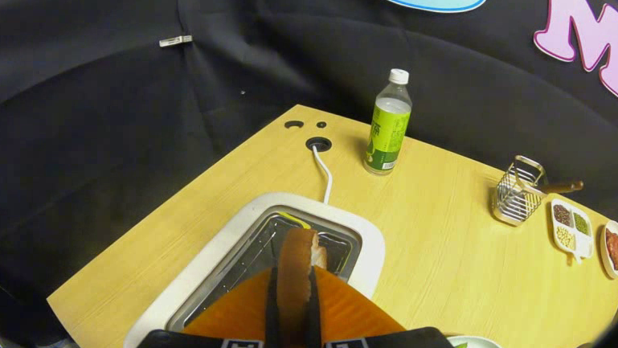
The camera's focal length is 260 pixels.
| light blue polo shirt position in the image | can't see any light blue polo shirt |
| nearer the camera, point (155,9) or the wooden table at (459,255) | wooden table at (459,255) |
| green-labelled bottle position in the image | (388,125) |
